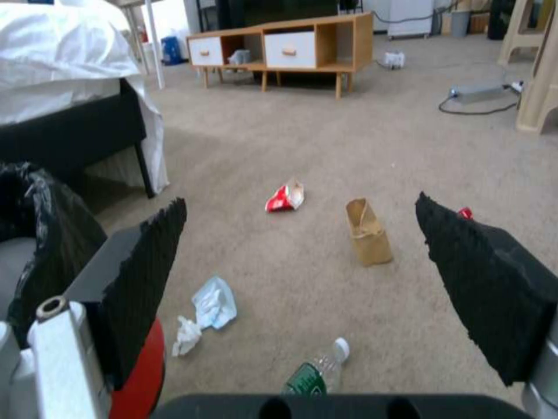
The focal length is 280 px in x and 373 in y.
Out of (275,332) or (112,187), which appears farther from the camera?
(112,187)

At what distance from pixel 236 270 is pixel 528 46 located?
263.7cm

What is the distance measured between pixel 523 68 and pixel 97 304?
2.81 metres

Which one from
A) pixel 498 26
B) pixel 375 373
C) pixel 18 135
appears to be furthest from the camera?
pixel 498 26

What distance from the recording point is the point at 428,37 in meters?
3.80

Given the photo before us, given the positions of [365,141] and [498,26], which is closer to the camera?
[365,141]

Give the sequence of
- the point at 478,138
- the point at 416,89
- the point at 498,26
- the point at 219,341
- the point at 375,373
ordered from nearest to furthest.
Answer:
the point at 375,373
the point at 219,341
the point at 478,138
the point at 416,89
the point at 498,26

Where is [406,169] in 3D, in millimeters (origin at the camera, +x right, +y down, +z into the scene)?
(510, -129, 1140)

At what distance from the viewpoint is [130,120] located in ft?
3.49

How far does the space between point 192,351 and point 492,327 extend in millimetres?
631

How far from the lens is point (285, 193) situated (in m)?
1.00

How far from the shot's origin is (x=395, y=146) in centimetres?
130.2

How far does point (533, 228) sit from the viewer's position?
0.79m

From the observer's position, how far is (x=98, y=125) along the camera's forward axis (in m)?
0.98

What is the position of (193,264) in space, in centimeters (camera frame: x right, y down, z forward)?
(-25.9, 11.9, 84.6)

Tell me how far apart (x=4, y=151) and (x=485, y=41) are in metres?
3.99

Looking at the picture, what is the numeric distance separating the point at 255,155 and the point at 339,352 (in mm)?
989

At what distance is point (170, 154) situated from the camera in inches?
60.93

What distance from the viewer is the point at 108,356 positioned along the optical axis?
2.74 inches

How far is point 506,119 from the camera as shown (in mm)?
1402

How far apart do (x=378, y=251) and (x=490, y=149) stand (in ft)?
2.68

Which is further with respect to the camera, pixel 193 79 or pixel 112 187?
pixel 193 79

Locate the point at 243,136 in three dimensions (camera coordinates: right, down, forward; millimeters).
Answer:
(-208, -327, 1643)
